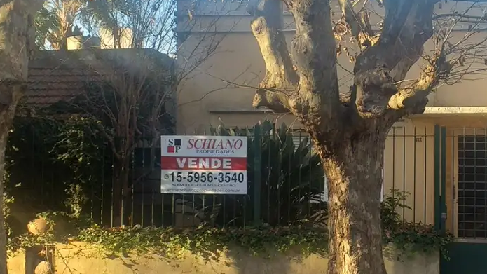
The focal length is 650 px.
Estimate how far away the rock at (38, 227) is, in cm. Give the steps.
Edges: (27, 226), (49, 226)
Real size: about 31.7 cm
Size in the image = 49 - 27 = 22 px
Distance = focal length * real size / size in the image = 650 * 31.7 / 22 = 936.6 cm
